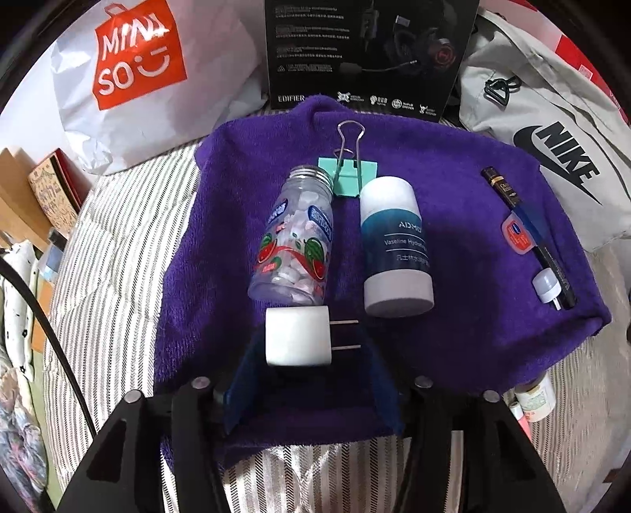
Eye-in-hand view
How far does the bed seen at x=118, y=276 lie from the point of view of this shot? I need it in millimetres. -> 143 millimetres
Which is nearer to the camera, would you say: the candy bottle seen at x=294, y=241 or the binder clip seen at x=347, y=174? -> the candy bottle
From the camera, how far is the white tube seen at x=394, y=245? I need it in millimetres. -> 110 millimetres
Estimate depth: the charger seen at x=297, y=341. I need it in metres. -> 0.100 metres
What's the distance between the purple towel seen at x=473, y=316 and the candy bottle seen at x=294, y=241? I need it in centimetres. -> 12.3 centimetres
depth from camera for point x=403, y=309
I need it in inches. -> 4.5 inches
